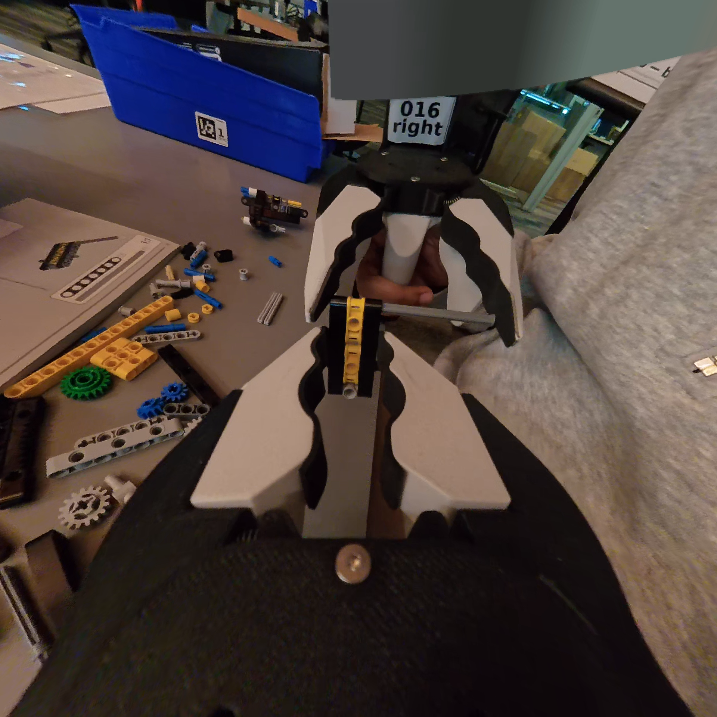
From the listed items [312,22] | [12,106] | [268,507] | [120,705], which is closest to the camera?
[120,705]

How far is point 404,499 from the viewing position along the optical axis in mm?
73

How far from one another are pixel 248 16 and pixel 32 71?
3.772 ft

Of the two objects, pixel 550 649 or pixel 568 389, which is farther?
pixel 568 389

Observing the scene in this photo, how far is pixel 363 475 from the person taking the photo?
0.182 metres

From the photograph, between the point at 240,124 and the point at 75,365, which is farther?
the point at 240,124

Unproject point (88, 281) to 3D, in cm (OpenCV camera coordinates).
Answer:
(-19.3, -5.6, 21.6)

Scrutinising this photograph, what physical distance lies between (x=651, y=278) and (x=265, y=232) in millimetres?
321

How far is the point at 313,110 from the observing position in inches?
14.70

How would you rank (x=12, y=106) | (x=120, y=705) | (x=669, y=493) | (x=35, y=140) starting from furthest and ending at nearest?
1. (x=12, y=106)
2. (x=35, y=140)
3. (x=669, y=493)
4. (x=120, y=705)

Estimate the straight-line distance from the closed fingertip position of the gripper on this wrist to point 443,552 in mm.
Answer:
113

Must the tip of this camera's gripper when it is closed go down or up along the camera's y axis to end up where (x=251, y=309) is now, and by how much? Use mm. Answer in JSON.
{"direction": "up", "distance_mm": 26}

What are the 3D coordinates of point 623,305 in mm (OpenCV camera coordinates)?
(123, -25, 140)

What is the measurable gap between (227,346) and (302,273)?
119 mm

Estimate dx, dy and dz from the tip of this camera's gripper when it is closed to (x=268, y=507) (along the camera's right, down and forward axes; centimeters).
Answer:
(-1.9, 4.6, -8.9)

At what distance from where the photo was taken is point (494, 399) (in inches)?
7.53

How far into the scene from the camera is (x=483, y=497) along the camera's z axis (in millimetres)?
64

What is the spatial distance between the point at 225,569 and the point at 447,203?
0.630 ft

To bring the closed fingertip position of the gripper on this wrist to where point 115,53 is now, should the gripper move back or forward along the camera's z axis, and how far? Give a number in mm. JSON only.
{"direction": "forward", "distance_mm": 203}

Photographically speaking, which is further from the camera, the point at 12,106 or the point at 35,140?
the point at 12,106

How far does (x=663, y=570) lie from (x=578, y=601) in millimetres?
114

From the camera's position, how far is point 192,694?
0.038 metres

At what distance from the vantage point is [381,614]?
0.045 meters

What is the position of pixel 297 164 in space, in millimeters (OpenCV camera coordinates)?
(-86, -275, 426)

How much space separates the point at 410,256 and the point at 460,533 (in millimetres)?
187

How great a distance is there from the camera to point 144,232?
267 mm

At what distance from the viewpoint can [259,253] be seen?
0.303m
